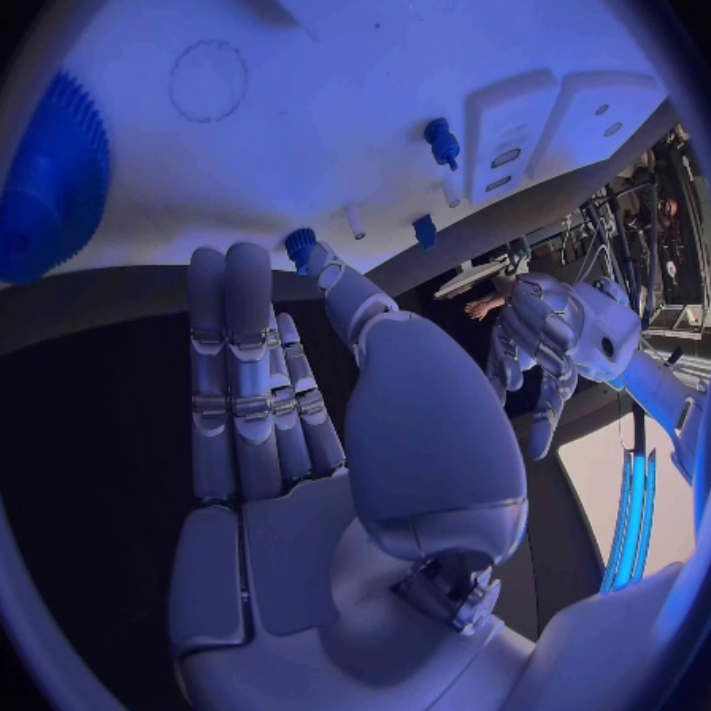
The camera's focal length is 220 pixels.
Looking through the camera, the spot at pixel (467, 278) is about 1.386 meters away.
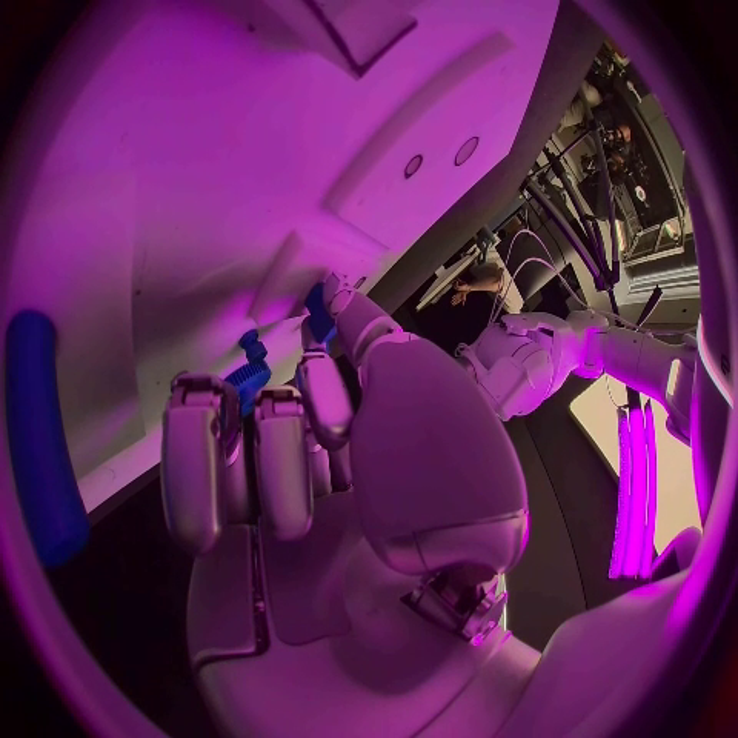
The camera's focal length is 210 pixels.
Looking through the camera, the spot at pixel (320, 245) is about 0.101 meters away.
